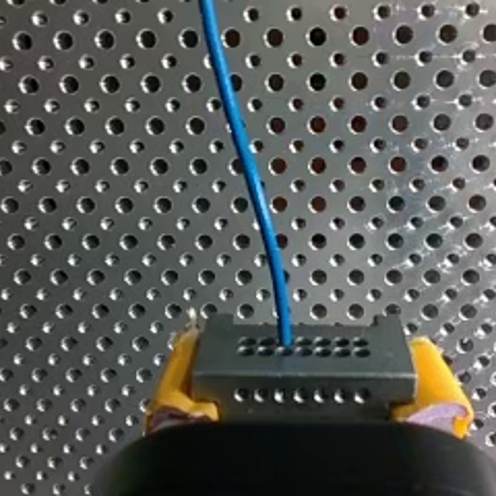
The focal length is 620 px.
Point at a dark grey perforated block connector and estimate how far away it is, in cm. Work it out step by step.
Position in the image: (339, 377)
Edges: (195, 366), (412, 366)
Span in pixels = 412 - 195 = 217 px
Actual span ≈ 3.9 cm
Distance from the camera = focal length × actual span / span in pixels = 620 × 3.9 / 217 = 11.1 cm
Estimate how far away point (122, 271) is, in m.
0.34
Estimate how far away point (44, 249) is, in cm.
33.4
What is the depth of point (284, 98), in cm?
30.2
